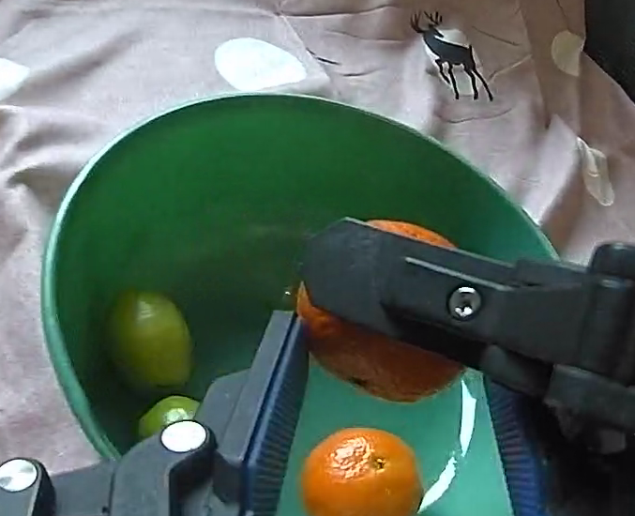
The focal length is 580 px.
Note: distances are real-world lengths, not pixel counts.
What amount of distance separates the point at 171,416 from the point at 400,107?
315 millimetres

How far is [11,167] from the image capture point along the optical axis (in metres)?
0.240

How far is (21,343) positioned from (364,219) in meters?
0.174

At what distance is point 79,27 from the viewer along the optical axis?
36.4 centimetres

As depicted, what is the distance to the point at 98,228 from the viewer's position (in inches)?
8.34

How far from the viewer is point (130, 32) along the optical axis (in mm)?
377

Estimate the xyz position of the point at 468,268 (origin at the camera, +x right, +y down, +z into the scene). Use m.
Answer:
(0.024, 0.002, 0.092)

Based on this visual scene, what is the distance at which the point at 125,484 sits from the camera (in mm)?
73

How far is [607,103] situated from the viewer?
0.558m

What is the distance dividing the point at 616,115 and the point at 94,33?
20.60 inches

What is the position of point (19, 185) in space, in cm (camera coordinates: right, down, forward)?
(-13.7, -2.8, 23.5)

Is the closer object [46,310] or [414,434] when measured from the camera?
[46,310]

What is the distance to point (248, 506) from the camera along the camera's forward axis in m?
0.076

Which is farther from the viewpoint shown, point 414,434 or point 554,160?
point 554,160

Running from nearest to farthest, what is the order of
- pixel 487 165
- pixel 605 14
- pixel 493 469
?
pixel 493 469, pixel 487 165, pixel 605 14

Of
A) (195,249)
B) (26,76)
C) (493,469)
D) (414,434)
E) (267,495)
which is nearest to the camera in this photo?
(267,495)

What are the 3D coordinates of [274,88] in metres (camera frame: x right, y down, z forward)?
(-0.031, -0.113, 0.376)

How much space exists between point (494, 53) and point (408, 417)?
39.7cm

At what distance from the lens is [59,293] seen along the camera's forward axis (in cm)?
16.9

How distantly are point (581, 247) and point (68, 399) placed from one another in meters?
0.379

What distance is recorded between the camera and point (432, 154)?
0.880 ft

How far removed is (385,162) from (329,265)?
177 millimetres
